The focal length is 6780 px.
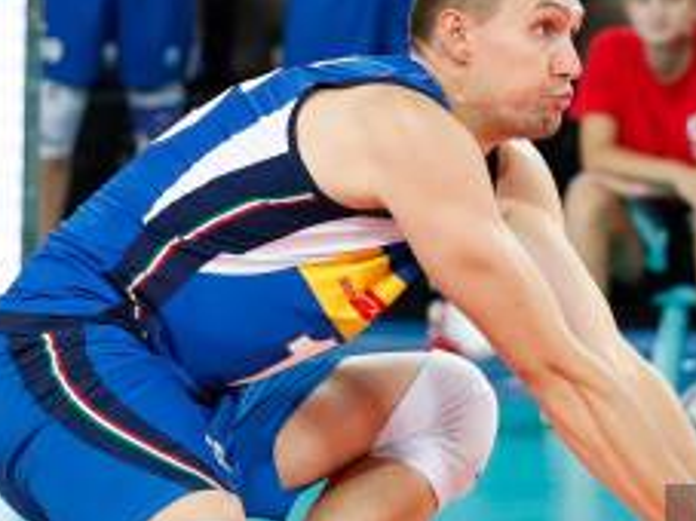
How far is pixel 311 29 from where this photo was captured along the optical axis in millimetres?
23837

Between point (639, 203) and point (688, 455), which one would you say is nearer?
point (688, 455)

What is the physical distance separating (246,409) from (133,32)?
14023mm

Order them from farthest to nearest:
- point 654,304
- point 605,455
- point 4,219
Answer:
point 654,304, point 4,219, point 605,455

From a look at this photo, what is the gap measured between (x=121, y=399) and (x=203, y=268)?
0.31m

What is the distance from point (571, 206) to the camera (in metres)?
21.2

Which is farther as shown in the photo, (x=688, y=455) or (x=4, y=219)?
(x=4, y=219)

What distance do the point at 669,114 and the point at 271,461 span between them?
1145 cm

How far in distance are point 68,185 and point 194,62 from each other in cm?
84

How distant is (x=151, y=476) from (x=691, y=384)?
13.4 m

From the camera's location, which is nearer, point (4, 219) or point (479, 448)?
point (479, 448)

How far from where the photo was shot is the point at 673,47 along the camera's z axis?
2092 centimetres

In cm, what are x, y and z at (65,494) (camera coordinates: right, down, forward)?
(-37, 31, 901)

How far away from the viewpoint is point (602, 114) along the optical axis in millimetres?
21216

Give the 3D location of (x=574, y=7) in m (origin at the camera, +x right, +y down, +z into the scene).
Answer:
(0.31, -0.35, 9.31)

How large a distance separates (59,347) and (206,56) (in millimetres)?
17331

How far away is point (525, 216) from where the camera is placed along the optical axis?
9694mm

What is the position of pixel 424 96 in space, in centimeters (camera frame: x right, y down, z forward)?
(10, -22, 903)

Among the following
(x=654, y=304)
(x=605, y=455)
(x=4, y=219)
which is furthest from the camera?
(x=654, y=304)

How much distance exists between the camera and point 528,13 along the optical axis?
365 inches

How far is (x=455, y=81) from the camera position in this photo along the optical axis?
30.6 feet

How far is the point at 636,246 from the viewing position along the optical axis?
2155 centimetres

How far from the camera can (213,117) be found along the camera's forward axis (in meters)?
9.47
